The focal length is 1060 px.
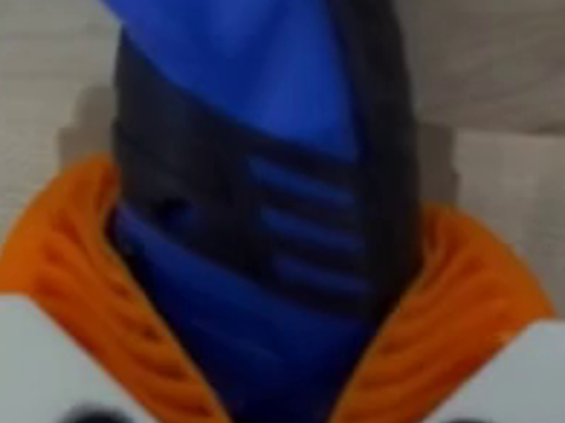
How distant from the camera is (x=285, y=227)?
156 mm

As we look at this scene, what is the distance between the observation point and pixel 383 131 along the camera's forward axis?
0.153 m

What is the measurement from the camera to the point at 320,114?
0.489 ft

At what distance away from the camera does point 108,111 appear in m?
0.194

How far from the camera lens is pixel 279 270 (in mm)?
159

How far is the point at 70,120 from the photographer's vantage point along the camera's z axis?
0.639ft

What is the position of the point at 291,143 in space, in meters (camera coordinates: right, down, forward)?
(0.001, -0.010, 0.151)

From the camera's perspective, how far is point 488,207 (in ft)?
0.690

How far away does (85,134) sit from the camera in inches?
7.73

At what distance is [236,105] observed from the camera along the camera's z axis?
15.1cm

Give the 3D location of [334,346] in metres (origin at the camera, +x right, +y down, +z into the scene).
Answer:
(0.008, 0.020, 0.162)
